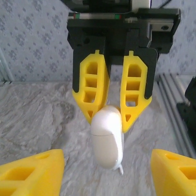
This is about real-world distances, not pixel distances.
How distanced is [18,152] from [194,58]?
70.8 centimetres

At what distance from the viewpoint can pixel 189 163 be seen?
0.06 meters

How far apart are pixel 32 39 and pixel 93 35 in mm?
642

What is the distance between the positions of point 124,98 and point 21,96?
1.890 ft

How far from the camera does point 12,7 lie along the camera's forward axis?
606 millimetres

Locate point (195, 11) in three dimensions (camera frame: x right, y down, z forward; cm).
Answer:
(33.6, -29.9, 53.9)

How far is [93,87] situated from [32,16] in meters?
0.63

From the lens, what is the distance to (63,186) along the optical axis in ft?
1.11

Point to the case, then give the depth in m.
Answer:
(107, 137), 0.104 m

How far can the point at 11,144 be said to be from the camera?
1.421ft

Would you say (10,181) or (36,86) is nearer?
(10,181)

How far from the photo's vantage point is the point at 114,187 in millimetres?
329

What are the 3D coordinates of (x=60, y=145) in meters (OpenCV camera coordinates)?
(-0.099, 0.123, 0.421)

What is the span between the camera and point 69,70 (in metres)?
0.75

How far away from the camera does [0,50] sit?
72.3cm

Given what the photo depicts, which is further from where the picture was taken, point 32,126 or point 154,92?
point 154,92

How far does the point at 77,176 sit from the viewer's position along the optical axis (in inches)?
13.90
